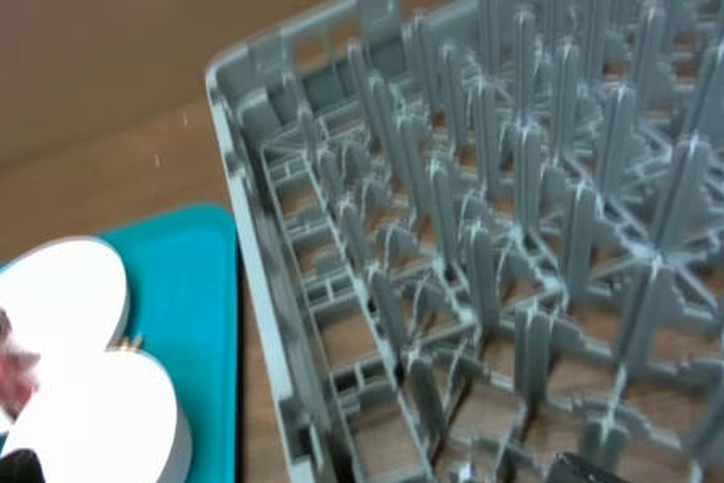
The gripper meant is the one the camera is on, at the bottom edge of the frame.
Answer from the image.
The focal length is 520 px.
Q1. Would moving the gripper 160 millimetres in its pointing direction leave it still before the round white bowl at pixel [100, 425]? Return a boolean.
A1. true

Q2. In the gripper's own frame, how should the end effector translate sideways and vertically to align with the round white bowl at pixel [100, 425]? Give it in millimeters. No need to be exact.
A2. left by 128 millimetres; down by 157 millimetres

